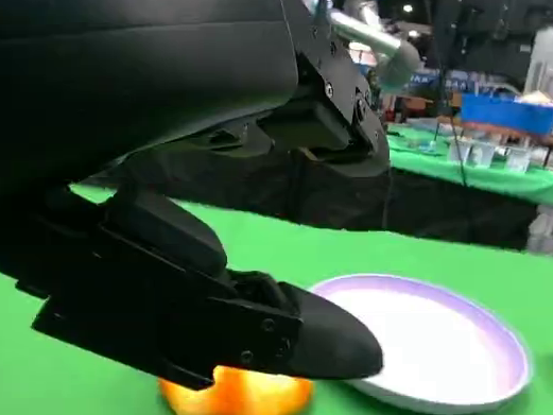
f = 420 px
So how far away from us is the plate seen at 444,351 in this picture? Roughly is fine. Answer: about 36 cm
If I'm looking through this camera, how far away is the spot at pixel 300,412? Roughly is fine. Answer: about 28 cm
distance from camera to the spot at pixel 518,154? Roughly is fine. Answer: about 102 cm
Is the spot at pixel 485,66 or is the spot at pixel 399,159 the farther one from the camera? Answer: the spot at pixel 485,66
